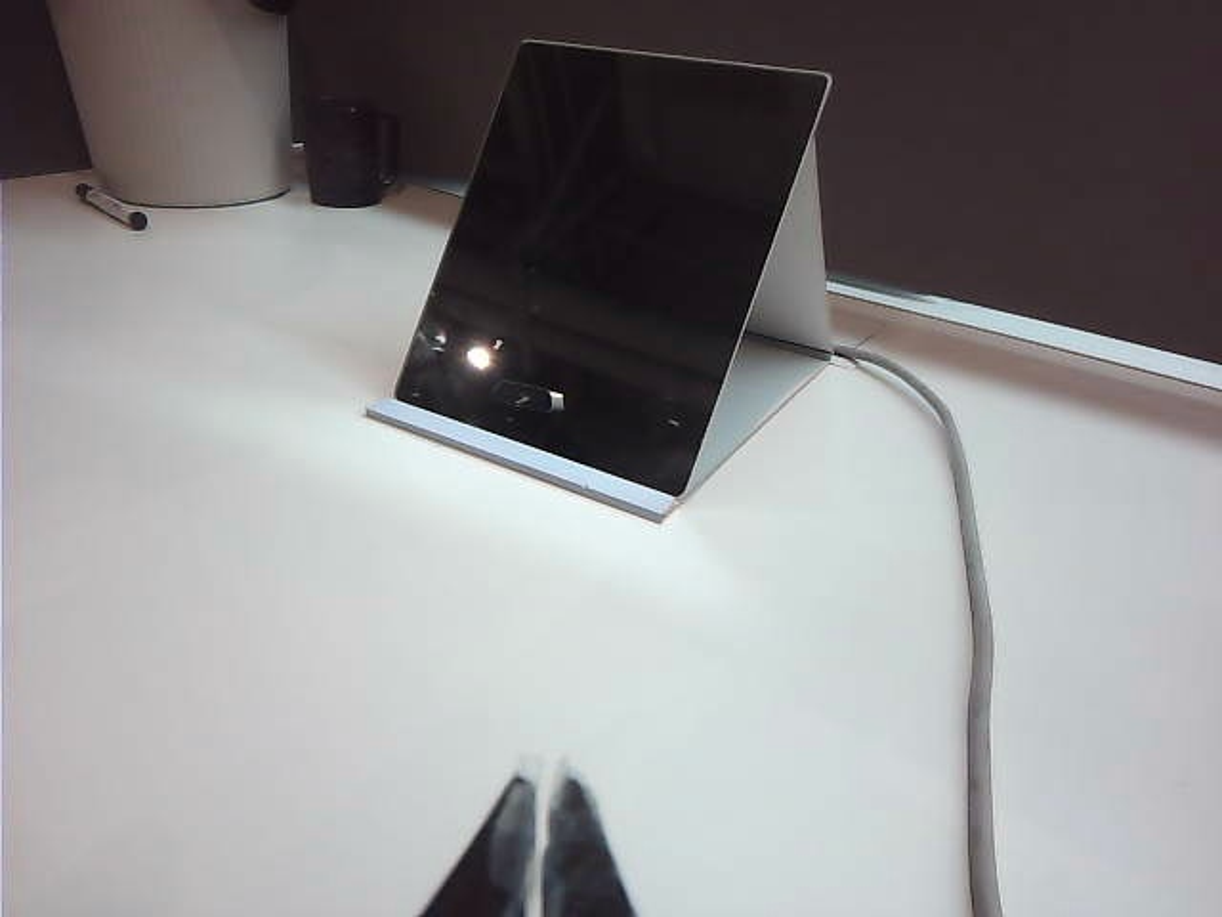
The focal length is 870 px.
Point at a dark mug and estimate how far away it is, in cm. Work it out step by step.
Pixel: (350, 149)
Edge pixels: (351, 102), (351, 207)
Size in the image = 207 - 102 = 105 px
True size ~ 10.1 cm
Distance = focal length * true size / size in the image = 870 * 10.1 / 105 = 83.7 cm
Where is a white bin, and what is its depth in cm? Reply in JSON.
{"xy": [174, 100], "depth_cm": 79.2}
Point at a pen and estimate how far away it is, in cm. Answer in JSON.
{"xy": [111, 209], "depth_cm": 79.7}
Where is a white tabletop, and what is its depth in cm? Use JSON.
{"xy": [249, 595], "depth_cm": 35.9}
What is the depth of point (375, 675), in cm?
32.5
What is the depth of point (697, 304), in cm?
45.5
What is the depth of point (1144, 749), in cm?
31.9
